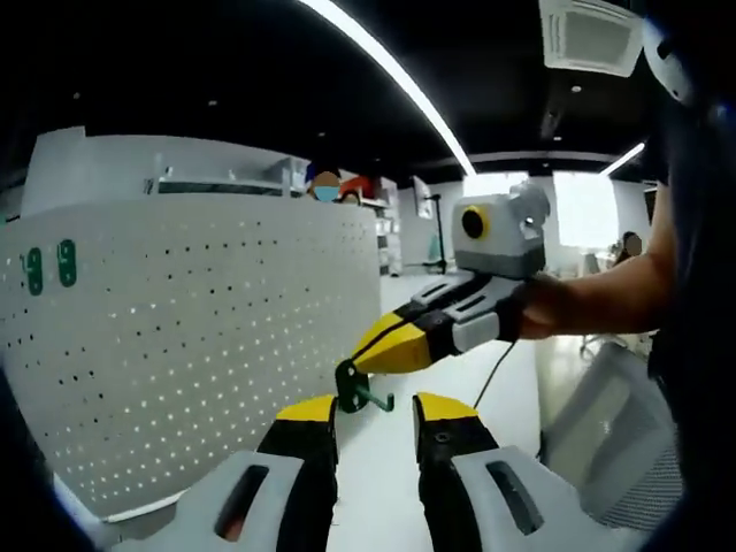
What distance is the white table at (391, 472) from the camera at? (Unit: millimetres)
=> Around 254 mm
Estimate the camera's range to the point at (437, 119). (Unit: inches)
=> Around 95.6 in
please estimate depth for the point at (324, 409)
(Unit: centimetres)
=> Around 8.9 cm
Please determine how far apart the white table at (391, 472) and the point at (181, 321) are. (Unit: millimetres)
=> Around 319 mm
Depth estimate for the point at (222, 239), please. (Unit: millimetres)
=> Around 249 mm
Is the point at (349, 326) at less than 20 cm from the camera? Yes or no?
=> No
